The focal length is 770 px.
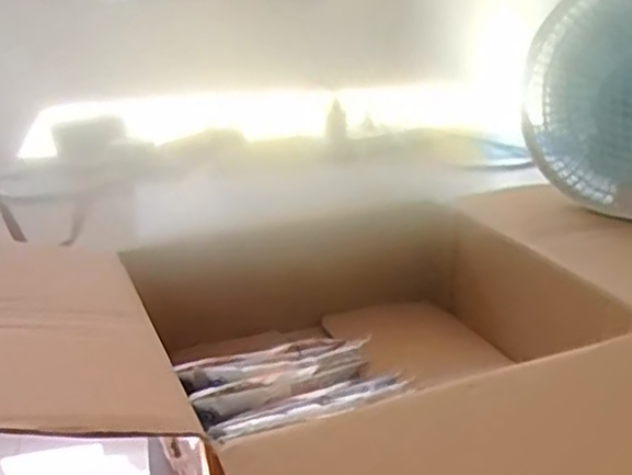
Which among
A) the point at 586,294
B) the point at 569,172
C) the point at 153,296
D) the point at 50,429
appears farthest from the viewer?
the point at 569,172

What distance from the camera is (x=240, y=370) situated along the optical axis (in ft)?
1.66

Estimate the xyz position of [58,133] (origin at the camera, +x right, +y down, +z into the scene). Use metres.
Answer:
(-0.527, -0.213, 1.583)

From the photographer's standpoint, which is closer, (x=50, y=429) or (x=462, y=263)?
(x=50, y=429)

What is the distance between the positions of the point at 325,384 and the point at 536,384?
128 millimetres

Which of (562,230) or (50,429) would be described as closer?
(50,429)

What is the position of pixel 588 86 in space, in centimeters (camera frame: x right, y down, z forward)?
(25.5, -14.1, 71.9)

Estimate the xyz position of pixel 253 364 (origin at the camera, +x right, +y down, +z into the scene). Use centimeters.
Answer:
(-4.2, 8.5, 51.3)

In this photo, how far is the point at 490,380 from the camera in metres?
0.45

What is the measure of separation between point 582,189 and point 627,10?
0.540 feet

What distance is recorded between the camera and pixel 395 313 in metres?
0.72

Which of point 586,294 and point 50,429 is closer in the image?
point 50,429

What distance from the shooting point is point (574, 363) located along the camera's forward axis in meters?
0.45

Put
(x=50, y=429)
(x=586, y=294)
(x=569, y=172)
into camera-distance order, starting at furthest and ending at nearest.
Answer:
(x=569, y=172)
(x=586, y=294)
(x=50, y=429)

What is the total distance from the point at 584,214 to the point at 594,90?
117mm

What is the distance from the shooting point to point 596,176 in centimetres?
70.7

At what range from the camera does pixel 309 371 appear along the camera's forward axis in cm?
49.6

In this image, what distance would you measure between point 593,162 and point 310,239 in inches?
10.94

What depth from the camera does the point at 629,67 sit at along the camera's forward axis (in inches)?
26.80

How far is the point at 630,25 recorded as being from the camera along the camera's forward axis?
69.1 cm

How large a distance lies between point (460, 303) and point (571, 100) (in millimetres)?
222

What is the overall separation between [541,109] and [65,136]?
1.11 meters

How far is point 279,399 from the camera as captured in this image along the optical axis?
474 millimetres
